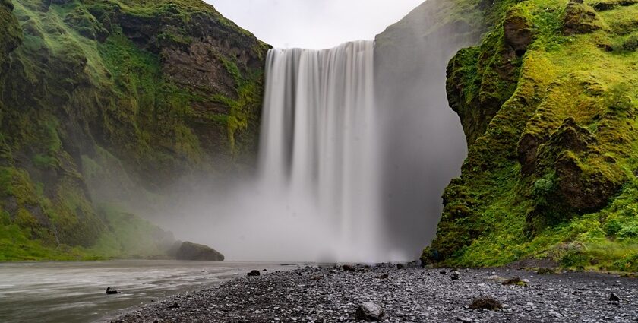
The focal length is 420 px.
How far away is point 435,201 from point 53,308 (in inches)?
2219

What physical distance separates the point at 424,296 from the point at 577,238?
9965 millimetres

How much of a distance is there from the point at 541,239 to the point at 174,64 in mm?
72195

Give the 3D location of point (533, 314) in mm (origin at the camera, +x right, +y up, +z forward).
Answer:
(4745, -3376, 9188)

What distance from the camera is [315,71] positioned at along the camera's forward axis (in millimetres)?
78250

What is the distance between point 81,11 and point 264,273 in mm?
68630

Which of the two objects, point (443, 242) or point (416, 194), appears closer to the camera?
point (443, 242)

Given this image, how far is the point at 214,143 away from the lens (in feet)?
252

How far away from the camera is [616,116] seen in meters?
23.1

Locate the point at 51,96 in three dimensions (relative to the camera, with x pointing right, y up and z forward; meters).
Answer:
(-36.83, 8.88, 57.16)

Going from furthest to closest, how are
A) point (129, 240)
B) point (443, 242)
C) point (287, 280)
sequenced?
point (129, 240)
point (443, 242)
point (287, 280)

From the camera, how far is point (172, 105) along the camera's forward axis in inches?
2931

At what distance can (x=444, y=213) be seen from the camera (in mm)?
27547

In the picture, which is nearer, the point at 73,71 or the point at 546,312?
the point at 546,312

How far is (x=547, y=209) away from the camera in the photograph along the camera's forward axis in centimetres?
2091

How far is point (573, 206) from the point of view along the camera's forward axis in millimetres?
20031

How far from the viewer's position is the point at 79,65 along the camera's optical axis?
196 feet

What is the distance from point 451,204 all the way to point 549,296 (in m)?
16.4

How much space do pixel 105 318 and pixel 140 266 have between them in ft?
86.3

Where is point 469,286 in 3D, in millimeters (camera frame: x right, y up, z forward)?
(5131, -4287, 14211)

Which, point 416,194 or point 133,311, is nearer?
point 133,311

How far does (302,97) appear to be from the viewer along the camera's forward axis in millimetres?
77688

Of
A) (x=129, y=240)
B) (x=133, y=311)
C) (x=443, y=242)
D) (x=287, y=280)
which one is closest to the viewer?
(x=133, y=311)
